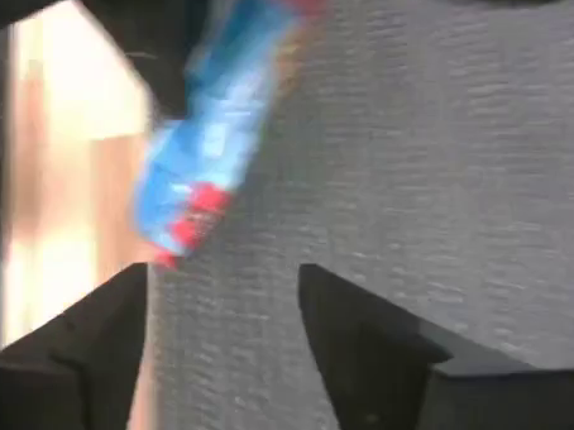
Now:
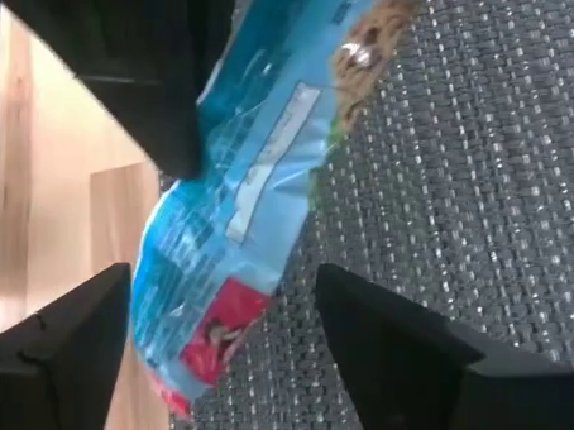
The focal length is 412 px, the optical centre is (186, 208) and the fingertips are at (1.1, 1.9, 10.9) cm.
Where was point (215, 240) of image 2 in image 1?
[198, 159]
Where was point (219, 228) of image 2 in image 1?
[201, 151]
